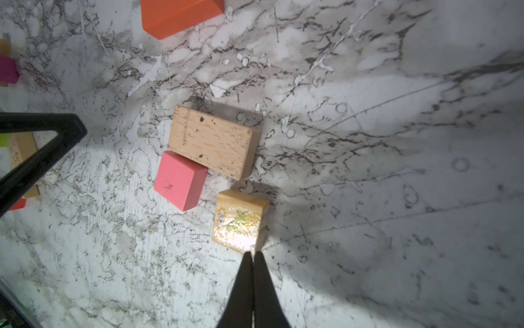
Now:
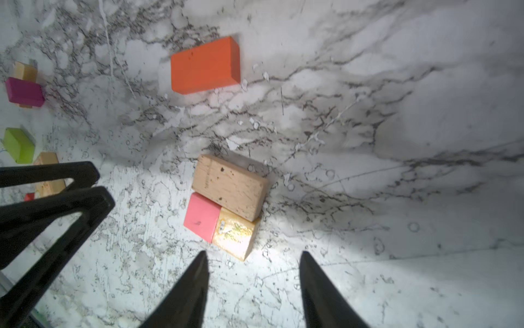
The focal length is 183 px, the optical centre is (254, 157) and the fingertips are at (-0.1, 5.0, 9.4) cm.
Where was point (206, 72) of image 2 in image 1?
out of view
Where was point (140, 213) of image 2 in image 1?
[119, 187]
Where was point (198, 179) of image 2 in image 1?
[175, 136]
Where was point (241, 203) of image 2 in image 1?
[225, 159]
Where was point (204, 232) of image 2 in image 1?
[176, 197]
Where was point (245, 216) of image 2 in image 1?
[230, 174]
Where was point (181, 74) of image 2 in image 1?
[152, 8]
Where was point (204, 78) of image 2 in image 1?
[179, 5]
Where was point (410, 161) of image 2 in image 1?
[454, 73]
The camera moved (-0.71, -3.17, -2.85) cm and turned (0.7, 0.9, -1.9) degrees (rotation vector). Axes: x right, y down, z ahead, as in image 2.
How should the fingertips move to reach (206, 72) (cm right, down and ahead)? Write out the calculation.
Match in image 1: out of view, so can't triangulate
Depth by eye ≈ 14.5 cm
Right of the camera ≈ -3.8 cm
Down from the camera ≈ -6.3 cm
From the fingertips = (right, down, depth) - fingertips = (-3.8, -6.3, 14.5) - (-0.1, 5.0, 9.4) = (-3.7, -11.3, 5.1) cm
Between the fingers? no
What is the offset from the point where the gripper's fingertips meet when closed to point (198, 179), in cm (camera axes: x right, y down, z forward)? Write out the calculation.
Match in image 1: (175, 136)
Lens distortion: small
Corrected for the turn = (175, 136) rotated by (-0.7, -0.9, 1.9) degrees = (172, 135)
Parallax in y = 135 - 179 = -44 px
Pixels from centre = 135 - 157 = -22 px
Depth = (focal length × move down - pixels from centre × move ahead) / parallax = (183 × (-3.17) - (-22) × (-2.85)) / (-44) = (-580.11 - 62.7) / (-44) = -642.81 / (-44) = 14.6 cm
Right of the camera = (x - centre x) × depth / focal length = (198 - 254) × 14.6 / 183 = -4.5 cm
Down from the camera = (y - centre y) × depth / focal length = (179 - 157) × 14.6 / 183 = 1.8 cm
From the fingertips = (right, down, depth) - fingertips = (-4.5, 1.8, 14.6) - (-0.1, 5.0, 9.4) = (-4.4, -3.2, 5.2) cm
Between the fingers? no
